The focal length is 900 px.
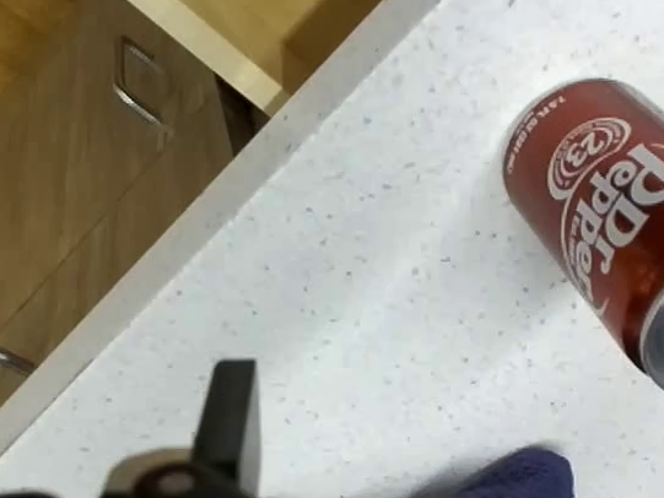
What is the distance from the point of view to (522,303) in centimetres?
35.1

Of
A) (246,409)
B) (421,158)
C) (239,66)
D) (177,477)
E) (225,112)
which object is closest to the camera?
(177,477)

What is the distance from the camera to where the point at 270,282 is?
32.0 cm

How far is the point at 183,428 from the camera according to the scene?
1.142ft

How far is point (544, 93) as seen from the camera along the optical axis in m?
0.304

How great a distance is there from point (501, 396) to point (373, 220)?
111 millimetres

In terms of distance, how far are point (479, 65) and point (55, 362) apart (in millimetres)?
197

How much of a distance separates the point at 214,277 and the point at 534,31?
0.440ft

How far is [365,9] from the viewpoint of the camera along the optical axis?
0.429 metres

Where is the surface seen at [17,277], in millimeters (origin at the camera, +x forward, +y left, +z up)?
(578, 202, -19)

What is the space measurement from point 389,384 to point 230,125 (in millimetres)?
160

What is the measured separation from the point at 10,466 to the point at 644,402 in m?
0.271

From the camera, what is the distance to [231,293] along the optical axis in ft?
1.047

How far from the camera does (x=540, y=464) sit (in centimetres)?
39.0

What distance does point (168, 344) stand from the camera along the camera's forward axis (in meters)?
0.325

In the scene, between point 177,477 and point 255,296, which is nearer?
point 177,477

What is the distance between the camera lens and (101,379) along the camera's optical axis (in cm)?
32.8

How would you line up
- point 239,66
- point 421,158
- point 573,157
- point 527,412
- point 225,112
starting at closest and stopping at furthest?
1. point 573,157
2. point 421,158
3. point 239,66
4. point 527,412
5. point 225,112

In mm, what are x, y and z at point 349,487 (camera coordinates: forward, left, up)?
(386, -7, -104)

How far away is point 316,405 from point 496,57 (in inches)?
5.94

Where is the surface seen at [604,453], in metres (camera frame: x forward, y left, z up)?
(0.414, -0.126, -0.095)

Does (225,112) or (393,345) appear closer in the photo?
(393,345)
